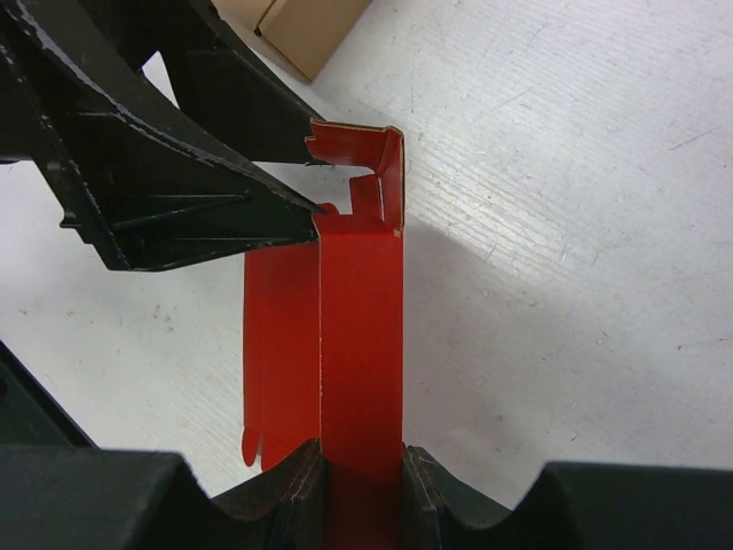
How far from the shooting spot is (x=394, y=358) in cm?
11.4

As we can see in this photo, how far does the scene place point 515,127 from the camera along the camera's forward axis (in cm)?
23.4

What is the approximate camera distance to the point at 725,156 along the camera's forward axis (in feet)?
0.67

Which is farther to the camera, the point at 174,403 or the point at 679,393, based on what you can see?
the point at 174,403

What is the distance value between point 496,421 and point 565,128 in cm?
15.4

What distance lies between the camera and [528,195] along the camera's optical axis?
23.2cm

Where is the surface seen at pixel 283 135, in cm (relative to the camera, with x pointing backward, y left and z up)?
(-20.5, 3.7, 6.3)

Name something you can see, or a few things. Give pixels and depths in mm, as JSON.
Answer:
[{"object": "paper box", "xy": [361, 332], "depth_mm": 112}]

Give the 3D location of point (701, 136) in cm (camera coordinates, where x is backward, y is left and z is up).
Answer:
(-20.7, -15.7, 6.3)

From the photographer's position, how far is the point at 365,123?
26.1cm

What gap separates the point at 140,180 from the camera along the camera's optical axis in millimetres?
151

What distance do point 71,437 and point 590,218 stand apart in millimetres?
386

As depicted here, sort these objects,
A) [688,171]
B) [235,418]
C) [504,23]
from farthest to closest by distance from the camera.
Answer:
[235,418] → [504,23] → [688,171]

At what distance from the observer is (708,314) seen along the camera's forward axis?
0.674 ft

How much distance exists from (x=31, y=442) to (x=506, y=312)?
0.37 meters

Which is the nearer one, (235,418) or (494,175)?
(494,175)

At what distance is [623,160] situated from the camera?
0.714 ft

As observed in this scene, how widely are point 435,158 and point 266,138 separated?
94 mm
